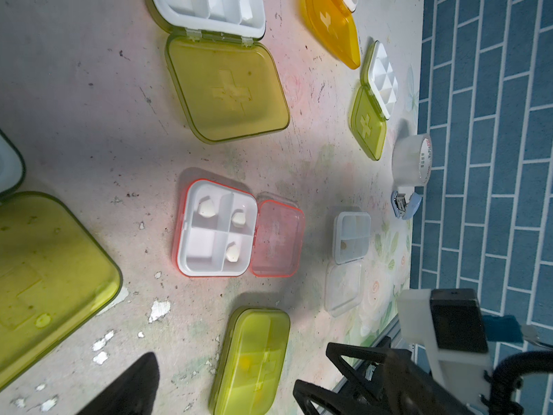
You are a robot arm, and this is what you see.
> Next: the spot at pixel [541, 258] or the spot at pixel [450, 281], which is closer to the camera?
the spot at pixel [541, 258]
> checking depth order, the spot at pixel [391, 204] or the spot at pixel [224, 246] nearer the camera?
the spot at pixel [224, 246]
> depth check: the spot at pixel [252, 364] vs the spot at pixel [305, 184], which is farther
the spot at pixel [305, 184]
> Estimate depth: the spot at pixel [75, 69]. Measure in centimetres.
13 cm
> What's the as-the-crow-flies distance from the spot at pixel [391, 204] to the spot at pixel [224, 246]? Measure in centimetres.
40 cm
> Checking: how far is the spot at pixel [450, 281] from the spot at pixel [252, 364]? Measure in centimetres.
61 cm
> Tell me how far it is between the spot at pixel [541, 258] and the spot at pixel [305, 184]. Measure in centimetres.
56 cm
